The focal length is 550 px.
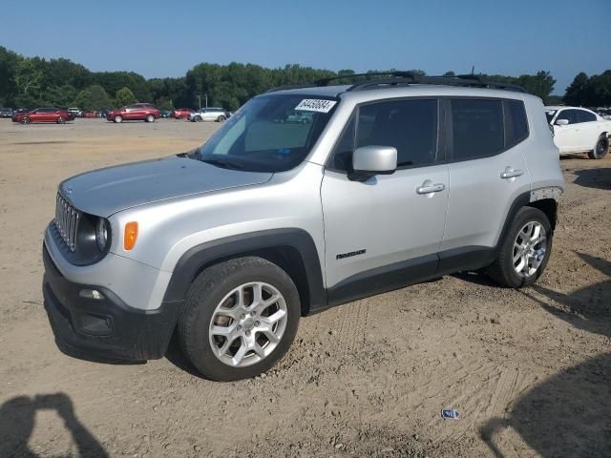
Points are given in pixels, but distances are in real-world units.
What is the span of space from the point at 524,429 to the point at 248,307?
1755 mm

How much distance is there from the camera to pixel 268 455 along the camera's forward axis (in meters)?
2.86

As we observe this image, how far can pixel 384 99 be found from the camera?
4148mm

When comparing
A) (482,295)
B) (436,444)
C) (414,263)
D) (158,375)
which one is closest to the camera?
(436,444)

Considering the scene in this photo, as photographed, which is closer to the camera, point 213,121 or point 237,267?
point 237,267

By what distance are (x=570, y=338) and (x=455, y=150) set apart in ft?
5.62

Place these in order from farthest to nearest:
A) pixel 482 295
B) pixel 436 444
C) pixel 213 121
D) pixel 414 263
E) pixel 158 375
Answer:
pixel 213 121, pixel 482 295, pixel 414 263, pixel 158 375, pixel 436 444

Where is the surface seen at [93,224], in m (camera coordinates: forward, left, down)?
(3.35, 1.30, -0.03)

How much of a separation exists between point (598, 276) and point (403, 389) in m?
3.26

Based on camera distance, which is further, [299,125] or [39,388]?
[299,125]

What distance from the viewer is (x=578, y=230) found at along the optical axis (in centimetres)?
762

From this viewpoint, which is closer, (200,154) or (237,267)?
(237,267)

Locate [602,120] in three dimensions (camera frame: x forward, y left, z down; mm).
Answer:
(15984, -8671, -3159)

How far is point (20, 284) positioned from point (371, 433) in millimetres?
3776

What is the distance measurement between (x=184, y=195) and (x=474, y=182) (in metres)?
2.48

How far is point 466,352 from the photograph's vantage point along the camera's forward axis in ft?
13.1

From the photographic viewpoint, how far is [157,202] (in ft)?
10.4

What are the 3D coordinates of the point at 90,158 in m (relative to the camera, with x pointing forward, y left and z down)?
(15.80, 6.21, -2.02)

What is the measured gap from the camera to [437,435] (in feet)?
9.94

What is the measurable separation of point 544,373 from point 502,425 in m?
0.74

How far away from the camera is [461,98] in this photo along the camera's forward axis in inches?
183

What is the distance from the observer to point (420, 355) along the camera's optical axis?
13.0 feet

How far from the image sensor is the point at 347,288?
390 cm
